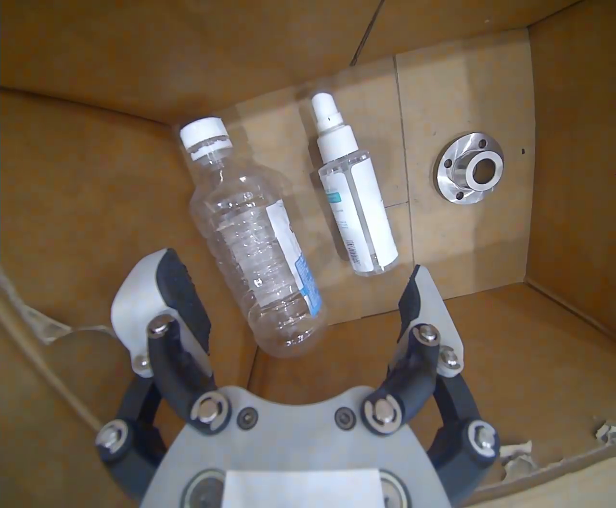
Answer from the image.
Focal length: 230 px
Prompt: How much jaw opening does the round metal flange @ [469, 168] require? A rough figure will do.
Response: 5 centimetres

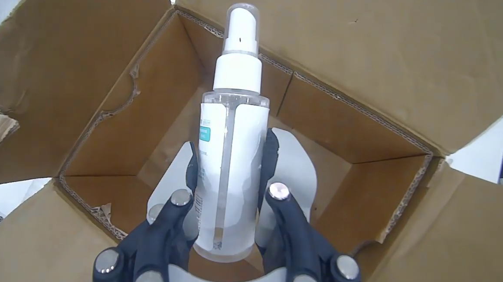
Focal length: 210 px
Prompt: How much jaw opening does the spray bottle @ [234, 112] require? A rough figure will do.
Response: 4 centimetres

